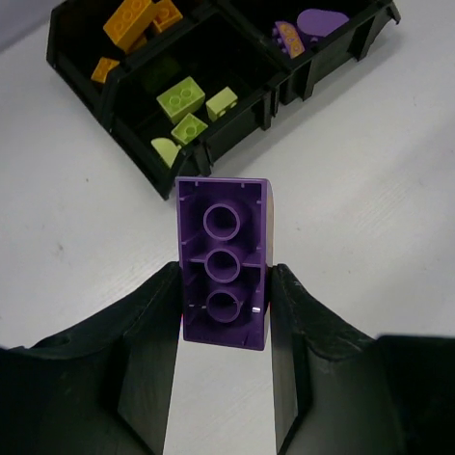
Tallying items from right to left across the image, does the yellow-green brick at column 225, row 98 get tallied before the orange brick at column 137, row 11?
yes

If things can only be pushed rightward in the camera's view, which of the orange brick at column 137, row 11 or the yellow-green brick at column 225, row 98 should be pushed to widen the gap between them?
the yellow-green brick

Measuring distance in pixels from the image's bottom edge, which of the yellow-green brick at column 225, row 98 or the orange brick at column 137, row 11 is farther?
the orange brick

